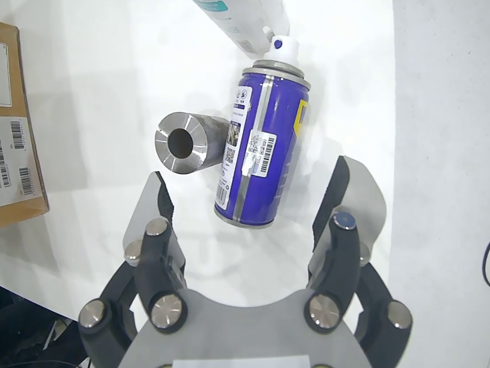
Measured end to end, the blue spray can at pixel (x=272, y=92) is approximately 116 millimetres.
The real-world width of the blue spray can at pixel (x=272, y=92) is close to 42 millimetres.
